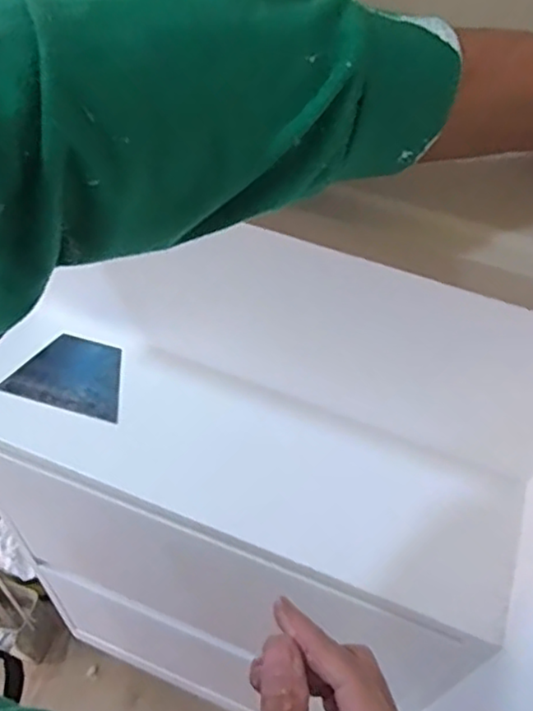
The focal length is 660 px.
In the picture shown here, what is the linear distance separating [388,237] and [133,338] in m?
0.511

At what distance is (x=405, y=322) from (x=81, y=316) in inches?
15.19

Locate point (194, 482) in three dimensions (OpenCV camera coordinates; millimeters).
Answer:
(-76, 135, 695)

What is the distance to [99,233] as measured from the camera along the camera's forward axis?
0.826 feet

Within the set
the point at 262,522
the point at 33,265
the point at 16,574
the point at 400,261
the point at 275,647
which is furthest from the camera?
the point at 16,574

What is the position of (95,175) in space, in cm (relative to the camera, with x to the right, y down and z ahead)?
(-5.5, -5.8, 21.3)

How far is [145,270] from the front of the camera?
0.762 m

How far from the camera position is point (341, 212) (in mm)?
321

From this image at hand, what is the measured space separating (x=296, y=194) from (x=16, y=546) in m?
1.511

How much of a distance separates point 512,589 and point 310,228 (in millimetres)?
458

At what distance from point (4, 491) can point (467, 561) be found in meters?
1.077

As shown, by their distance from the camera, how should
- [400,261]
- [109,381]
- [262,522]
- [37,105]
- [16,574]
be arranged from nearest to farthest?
[37,105], [400,261], [262,522], [109,381], [16,574]

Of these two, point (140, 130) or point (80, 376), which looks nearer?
point (140, 130)

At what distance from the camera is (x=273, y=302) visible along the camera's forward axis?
0.798m

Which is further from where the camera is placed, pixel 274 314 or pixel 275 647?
pixel 274 314

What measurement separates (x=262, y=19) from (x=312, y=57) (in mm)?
21

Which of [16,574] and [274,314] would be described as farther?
[16,574]

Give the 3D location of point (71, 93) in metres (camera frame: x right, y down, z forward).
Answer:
(-0.058, -0.079, 0.197)

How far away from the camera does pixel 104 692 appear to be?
1.585m

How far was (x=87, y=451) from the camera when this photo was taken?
70.3cm

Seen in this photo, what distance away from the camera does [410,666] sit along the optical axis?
0.843 m

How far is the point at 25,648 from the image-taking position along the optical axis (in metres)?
1.573

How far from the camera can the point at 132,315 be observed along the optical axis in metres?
0.781
